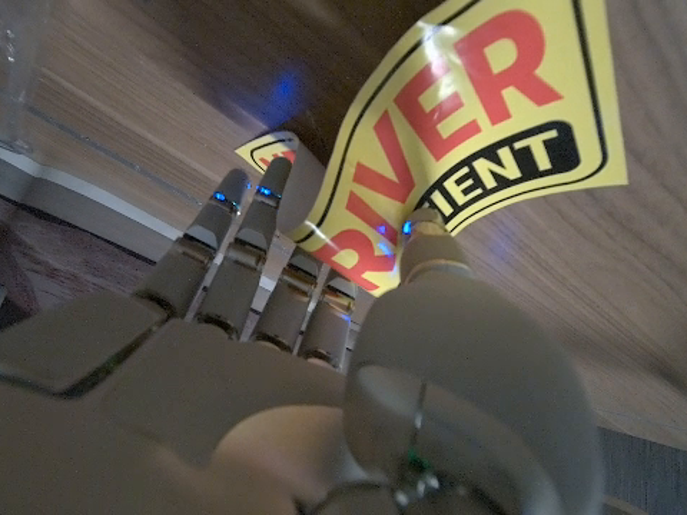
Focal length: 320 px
Input: Let me know whether the spot at (650, 432) is farther from the camera than 30 centimetres. Yes or no?
Output: Yes
Input: Can you tell how far the spot at (69, 255) is from the camera? No need to be exact. Say it as you would aloud.
Output: Thirty-six centimetres
Input: The spot at (69, 255) and the spot at (613, 358): distance? No need to be exact. Say it as you would aloud.
Output: Sixty centimetres
Input: Out of the spot at (588, 285) and the spot at (12, 322), which one is the farther away?
Output: The spot at (12, 322)
